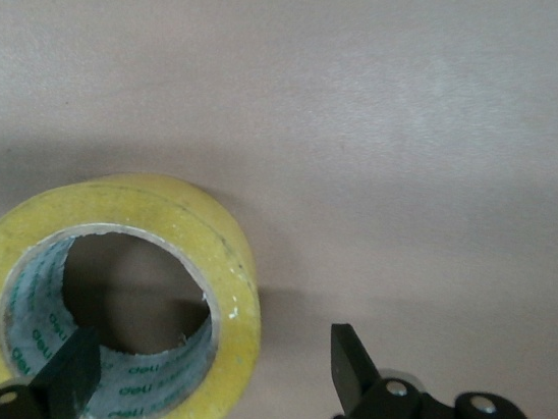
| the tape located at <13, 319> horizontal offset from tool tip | left 77 mm |
